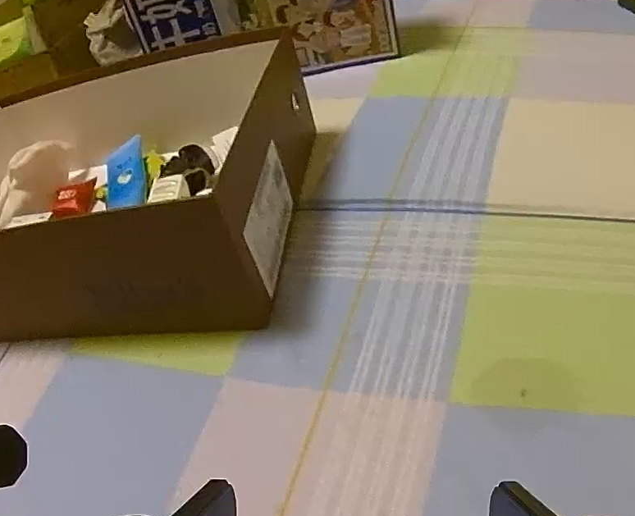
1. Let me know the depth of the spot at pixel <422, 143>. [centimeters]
about 54.2 centimeters
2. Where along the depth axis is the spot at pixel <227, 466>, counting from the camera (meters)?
about 0.348 meters
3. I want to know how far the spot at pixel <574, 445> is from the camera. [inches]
about 12.0 inches
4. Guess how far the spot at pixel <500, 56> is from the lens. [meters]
about 0.636 meters
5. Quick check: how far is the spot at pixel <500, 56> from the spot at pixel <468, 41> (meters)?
about 0.057 meters
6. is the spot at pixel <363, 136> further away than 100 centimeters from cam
no
